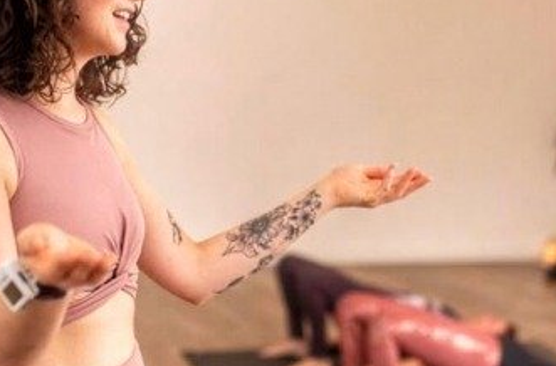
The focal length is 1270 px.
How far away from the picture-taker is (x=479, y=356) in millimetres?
3799

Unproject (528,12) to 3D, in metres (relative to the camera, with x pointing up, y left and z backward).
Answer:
(0.93, -1.37, -6.92)

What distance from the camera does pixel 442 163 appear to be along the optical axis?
684 centimetres

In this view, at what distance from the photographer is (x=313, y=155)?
21.7ft

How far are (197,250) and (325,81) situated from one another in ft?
16.9

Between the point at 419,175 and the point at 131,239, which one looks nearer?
the point at 131,239

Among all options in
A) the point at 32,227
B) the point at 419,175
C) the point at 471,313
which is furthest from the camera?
the point at 471,313

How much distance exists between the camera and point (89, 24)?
1.23m

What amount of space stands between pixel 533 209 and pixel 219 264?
5791 mm

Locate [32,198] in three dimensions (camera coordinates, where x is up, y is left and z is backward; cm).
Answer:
(-1, 23, -119)

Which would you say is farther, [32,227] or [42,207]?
[42,207]

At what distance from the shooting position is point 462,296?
600 cm

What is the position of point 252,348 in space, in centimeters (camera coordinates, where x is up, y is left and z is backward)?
(-63, 10, -482)

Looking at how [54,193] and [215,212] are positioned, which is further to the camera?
[215,212]

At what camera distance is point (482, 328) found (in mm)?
3958

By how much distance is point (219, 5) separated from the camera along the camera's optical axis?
6.35 m

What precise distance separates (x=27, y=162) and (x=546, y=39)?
608cm

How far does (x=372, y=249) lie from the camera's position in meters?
6.77

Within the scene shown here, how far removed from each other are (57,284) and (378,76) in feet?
19.1

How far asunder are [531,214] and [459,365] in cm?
340

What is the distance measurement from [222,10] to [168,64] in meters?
0.38

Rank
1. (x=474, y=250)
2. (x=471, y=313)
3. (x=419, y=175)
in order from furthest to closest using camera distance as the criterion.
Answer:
(x=474, y=250) > (x=471, y=313) > (x=419, y=175)

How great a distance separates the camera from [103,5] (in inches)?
48.5
